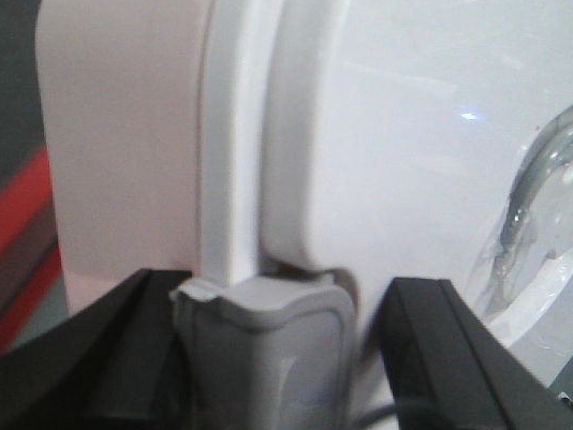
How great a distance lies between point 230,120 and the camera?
0.272ft

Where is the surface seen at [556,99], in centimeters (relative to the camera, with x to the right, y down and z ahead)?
(7.9, -3.4, 15.6)

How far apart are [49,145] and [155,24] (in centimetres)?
3.7

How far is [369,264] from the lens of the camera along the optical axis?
0.354 ft

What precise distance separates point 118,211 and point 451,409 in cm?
7.1

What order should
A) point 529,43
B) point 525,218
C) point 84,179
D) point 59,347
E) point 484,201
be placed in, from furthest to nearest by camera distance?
point 525,218 > point 484,201 > point 529,43 > point 84,179 > point 59,347

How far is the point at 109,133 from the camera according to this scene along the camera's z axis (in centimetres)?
9.7

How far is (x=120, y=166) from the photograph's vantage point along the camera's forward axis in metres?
0.100

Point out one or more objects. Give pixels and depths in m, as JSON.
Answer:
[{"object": "grey latch", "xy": [265, 370], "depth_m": 0.088}]

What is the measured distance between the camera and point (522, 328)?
0.271 metres

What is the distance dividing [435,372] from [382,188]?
38 mm

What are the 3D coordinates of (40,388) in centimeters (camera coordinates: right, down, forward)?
(-3.2, 2.2, 6.9)

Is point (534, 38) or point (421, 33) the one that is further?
point (534, 38)

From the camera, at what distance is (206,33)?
7.9 cm

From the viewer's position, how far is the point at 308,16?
3.11 inches

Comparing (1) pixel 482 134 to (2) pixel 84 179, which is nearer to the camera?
(2) pixel 84 179

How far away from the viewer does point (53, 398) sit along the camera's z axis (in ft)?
0.228

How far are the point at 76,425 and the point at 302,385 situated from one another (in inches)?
1.49
